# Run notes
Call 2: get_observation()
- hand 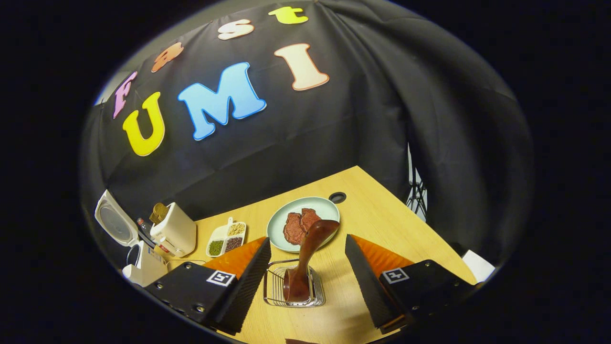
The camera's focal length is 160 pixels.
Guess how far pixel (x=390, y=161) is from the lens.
Pixel (x=390, y=161) sits about 62.5 centimeters away.

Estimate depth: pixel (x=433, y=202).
49.3 centimeters, roughly.

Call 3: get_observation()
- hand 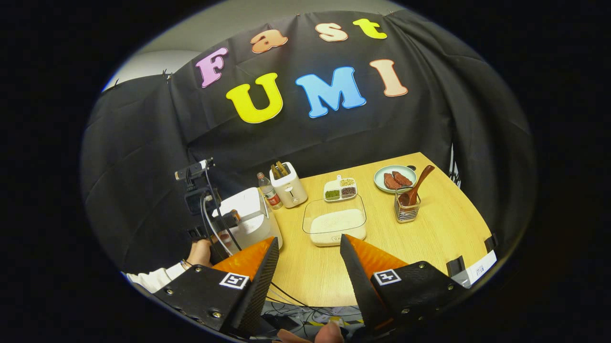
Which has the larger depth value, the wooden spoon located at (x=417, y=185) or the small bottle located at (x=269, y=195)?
I think the small bottle.

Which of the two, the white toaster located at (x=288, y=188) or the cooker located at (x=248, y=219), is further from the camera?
The white toaster is deeper.

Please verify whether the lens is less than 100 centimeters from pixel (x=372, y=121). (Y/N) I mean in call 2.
Y.

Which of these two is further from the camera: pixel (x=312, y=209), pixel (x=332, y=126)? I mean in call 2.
Pixel (x=332, y=126) lies farther out.

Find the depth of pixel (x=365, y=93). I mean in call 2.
The camera is 54.4 centimeters from pixel (x=365, y=93).

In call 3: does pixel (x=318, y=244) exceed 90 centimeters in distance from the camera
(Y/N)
N.

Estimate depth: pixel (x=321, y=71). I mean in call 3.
Roughly 68.2 centimeters from the viewpoint.

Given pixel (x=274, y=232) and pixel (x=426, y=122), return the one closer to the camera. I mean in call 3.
I'd say pixel (x=274, y=232).

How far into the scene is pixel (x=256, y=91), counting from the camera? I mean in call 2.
Looks like 51.6 centimeters.

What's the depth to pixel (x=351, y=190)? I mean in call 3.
Somewhere near 68.4 centimeters.

